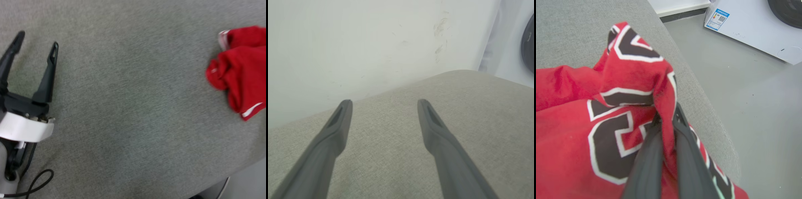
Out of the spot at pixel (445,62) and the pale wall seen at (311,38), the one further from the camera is the spot at pixel (445,62).
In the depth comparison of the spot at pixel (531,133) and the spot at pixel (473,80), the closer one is the spot at pixel (531,133).
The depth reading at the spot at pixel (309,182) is 2.4 in.
